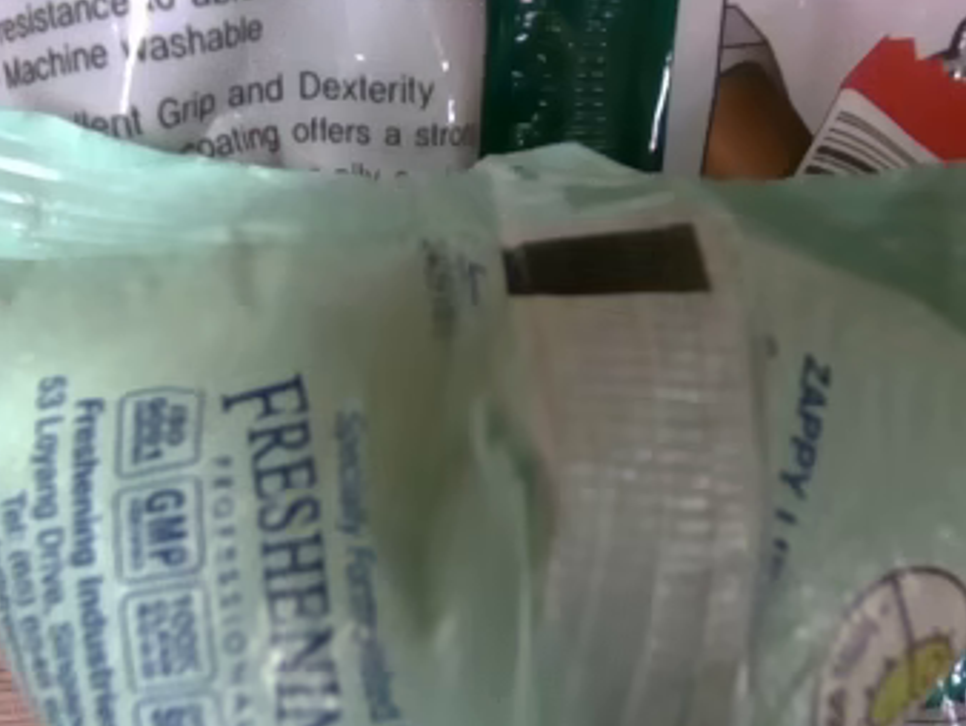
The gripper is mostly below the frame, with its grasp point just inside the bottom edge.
[request] How far left or right should I steer the arm to line up with the packet located at (x=212, y=1)?
[reply] Something like 2.2cm to the left.
[request] In the wrist-mounted camera's picture, how far above or below the tool's aim does the packet located at (x=212, y=1) appear?
[reply] Nudge it 6.5cm up.
[request] Still short of the packet located at (x=212, y=1) after the jaws advance 3cm straight ahead? Reply YES or NO.
[reply] NO
